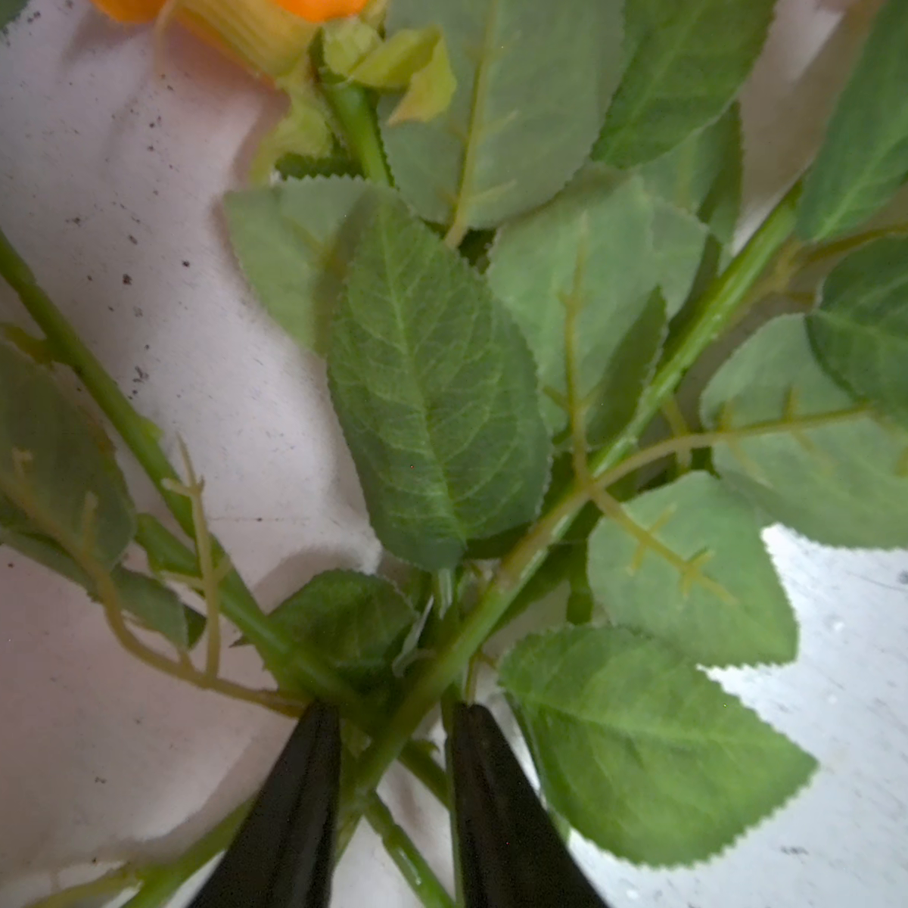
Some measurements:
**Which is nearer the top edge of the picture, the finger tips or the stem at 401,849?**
the finger tips

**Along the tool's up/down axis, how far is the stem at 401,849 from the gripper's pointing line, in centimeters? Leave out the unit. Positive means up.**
-3.7

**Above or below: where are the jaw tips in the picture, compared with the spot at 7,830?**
above

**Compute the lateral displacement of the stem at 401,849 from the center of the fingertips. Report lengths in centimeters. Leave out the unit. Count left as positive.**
-0.2

